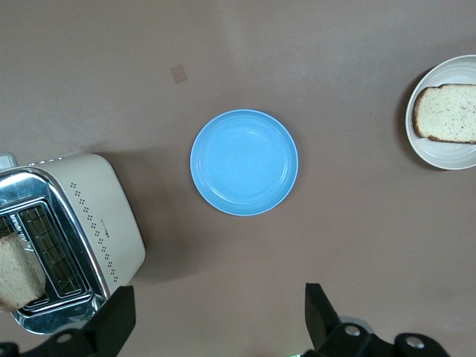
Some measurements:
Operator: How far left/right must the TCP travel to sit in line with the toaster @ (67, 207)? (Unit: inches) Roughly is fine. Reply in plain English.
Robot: Should be 9 in left.
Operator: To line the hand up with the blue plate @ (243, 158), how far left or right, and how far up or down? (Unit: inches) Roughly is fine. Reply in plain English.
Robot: Adjust 1 in right and 3 in up.
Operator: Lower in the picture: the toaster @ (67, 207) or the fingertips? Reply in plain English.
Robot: In the picture, the fingertips appear lower than the toaster @ (67, 207).
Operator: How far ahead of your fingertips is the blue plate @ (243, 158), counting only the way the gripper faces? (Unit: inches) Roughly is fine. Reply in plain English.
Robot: Estimated 15 in.
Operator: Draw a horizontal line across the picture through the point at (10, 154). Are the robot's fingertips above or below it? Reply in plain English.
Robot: The robot's fingertips appear below the point at (10, 154) in the picture.
